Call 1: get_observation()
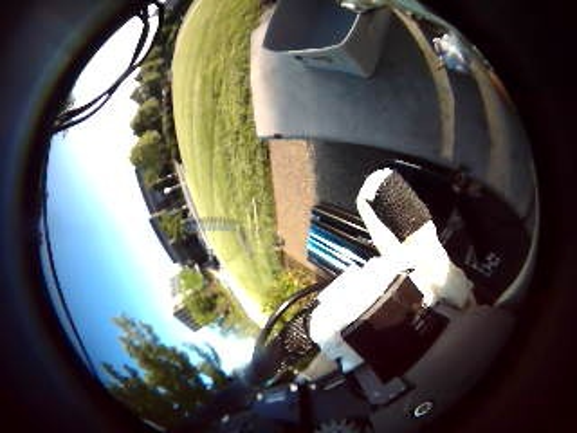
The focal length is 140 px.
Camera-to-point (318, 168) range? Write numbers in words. One hundred seven centimetres
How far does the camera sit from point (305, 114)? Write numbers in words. Thirty-nine centimetres
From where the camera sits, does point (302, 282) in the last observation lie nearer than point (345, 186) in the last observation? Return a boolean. False
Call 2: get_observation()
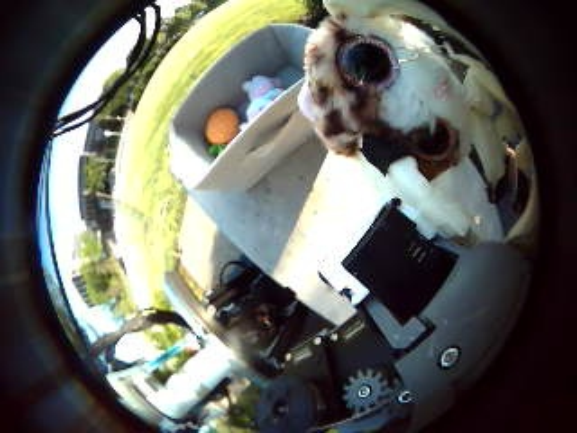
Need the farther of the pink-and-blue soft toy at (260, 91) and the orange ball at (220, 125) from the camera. The orange ball
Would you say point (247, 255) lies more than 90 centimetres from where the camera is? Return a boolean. False
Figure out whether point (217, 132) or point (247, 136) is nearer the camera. Point (247, 136)
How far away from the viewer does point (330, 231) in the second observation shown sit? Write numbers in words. Thirty centimetres
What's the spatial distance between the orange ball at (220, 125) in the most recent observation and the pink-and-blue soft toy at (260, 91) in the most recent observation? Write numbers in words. Thirteen centimetres
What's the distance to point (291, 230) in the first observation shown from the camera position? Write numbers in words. One hundred seventy-two centimetres
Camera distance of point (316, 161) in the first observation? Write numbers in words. One hundred five centimetres
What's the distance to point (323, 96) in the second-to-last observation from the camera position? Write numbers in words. Thirty-two centimetres
